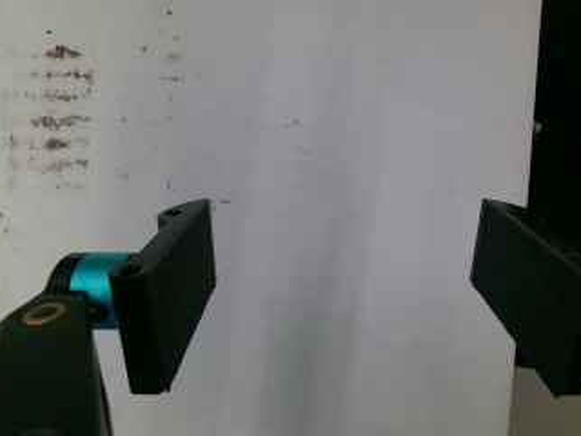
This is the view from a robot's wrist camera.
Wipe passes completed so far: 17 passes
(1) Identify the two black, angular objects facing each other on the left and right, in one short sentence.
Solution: They are the jaws of the gripper.
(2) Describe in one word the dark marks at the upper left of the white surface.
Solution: Smudges
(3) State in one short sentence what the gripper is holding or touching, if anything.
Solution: The gripper is open and isn't holding anything.
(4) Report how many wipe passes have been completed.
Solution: 17 passes
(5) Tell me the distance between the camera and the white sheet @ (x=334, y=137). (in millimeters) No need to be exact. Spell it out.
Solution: One hundred ninety-seven millimetres.
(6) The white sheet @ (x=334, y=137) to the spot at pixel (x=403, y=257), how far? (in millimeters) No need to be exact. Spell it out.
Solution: Seventy millimetres.
